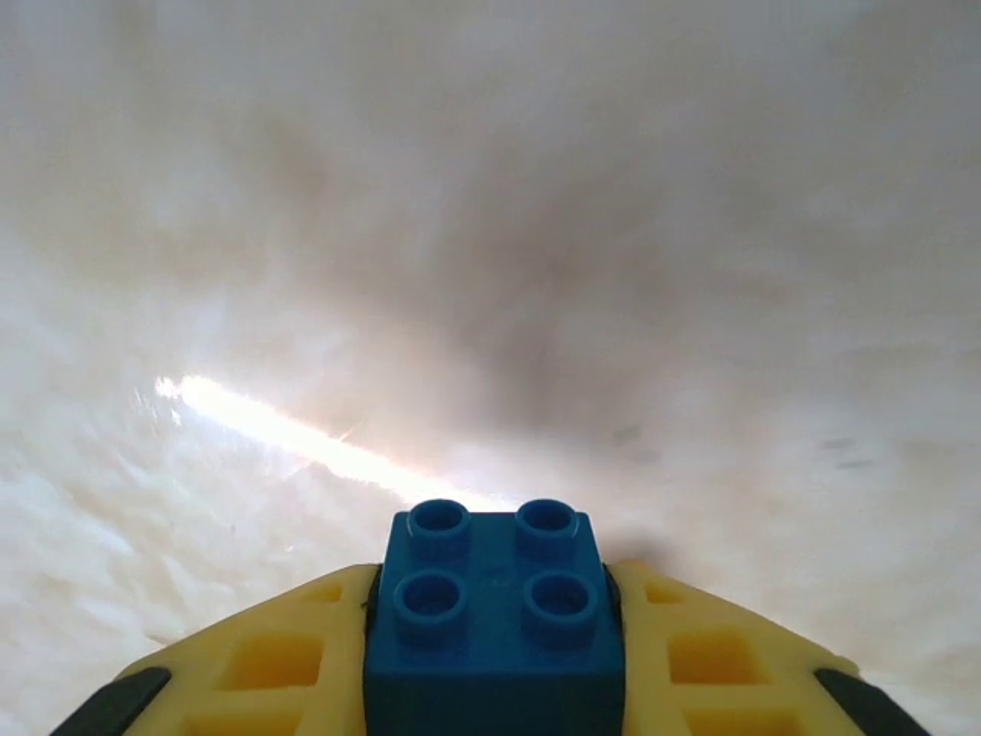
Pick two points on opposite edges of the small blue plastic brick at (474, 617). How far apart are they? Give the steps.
Real size ≈ 3.0 cm
Endpoints: (373, 617), (618, 617)
Apparent size = 618 - 373 = 245 px
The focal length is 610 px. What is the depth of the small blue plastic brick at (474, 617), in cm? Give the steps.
Distance = focal length · real size / apparent size = 610 · 3.0 / 245 = 7.5 cm
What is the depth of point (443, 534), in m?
0.081
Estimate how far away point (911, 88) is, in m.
0.128
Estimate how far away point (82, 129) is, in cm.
13.4
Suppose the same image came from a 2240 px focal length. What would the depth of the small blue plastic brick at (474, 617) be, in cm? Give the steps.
Distance = focal length · real size / apparent size = 2240 · 3.0 / 245 = 27.4 cm
